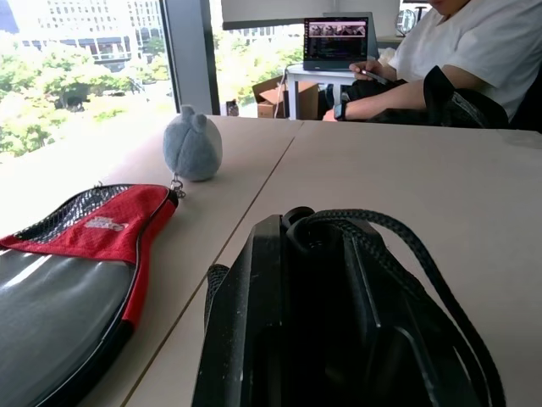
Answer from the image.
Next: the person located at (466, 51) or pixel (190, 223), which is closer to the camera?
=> Pixel (190, 223).
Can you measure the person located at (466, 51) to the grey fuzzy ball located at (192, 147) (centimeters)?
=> About 74.6 cm.
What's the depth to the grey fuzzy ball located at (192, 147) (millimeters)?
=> About 355 mm.
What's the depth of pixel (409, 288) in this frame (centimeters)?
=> About 6.2 cm.
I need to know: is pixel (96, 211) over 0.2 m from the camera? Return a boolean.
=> True
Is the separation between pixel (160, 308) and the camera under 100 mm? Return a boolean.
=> False
